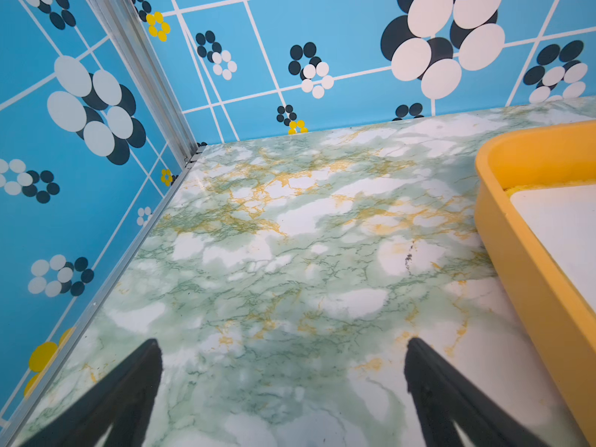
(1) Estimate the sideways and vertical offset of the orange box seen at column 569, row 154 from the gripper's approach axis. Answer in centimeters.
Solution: The gripper should go 25.2 cm right and 3.0 cm up.
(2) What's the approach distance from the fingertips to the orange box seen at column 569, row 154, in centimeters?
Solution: Roughly 15.0 cm ahead of the tips.
